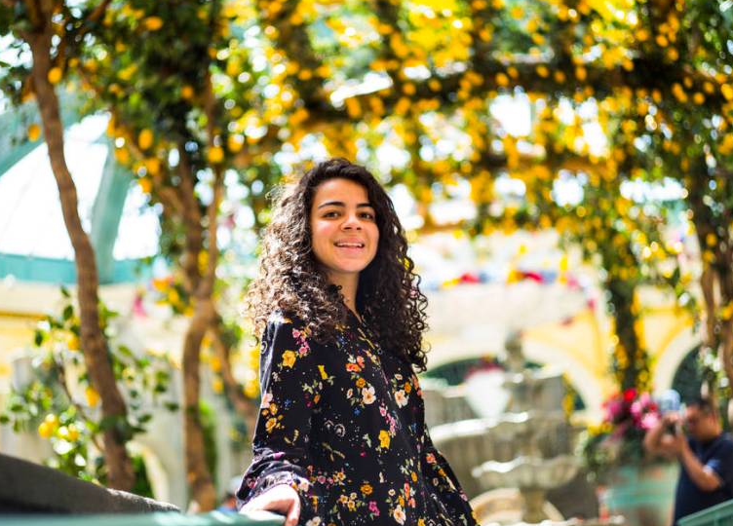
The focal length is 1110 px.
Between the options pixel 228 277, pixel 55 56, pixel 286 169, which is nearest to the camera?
pixel 55 56

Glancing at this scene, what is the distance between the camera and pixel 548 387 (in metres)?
11.7

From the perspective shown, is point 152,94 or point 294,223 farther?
point 152,94

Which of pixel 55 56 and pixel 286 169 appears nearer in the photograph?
pixel 55 56

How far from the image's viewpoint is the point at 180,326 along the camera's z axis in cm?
1458

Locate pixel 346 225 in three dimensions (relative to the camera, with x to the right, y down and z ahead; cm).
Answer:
(-5, -9, 262)

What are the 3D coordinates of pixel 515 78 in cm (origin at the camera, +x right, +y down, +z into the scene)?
(87, -109, 652)

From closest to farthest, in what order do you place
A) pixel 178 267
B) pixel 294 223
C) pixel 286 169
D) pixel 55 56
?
1. pixel 294 223
2. pixel 55 56
3. pixel 178 267
4. pixel 286 169

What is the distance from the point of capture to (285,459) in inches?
86.3

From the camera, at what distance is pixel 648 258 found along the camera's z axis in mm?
7762

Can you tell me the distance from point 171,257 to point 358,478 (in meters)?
4.92

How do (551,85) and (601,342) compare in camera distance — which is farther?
(601,342)

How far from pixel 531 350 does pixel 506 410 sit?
1075 cm

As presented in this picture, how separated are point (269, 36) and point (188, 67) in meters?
1.18

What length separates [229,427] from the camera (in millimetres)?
12949

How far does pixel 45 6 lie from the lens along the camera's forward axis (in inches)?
167

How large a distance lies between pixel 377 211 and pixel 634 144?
200 inches

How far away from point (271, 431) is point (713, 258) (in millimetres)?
4886

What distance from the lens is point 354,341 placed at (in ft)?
8.10

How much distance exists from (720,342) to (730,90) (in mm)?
1846

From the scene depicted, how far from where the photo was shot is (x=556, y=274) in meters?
13.1

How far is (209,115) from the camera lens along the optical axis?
5872 mm

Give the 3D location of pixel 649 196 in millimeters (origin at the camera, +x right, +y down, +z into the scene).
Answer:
(2060, -486, 8069)
